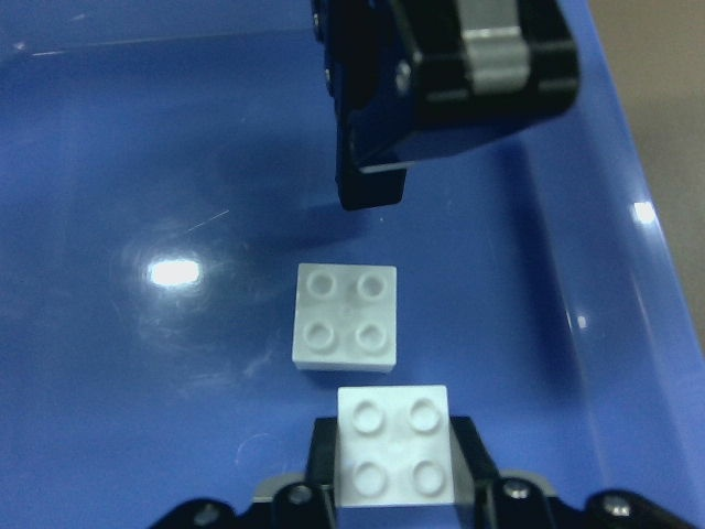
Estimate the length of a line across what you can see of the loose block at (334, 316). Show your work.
Physical span: about 3.2 cm
Edge pixels: (294, 316), (395, 318)
Span in the image = sqrt((395 - 294)^2 + (318 - 316)^2) = 101 px
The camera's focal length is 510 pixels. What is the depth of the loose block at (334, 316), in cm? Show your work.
Distance from the camera = focal length * physical span / span in the image = 510 * 3.2 / 101 = 16.2 cm
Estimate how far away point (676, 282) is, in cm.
15.2
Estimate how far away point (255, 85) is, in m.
0.214
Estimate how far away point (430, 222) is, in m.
0.194
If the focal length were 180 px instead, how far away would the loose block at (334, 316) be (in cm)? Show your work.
Distance from the camera = focal length * physical span / span in the image = 180 * 3.2 / 101 = 5.7 cm
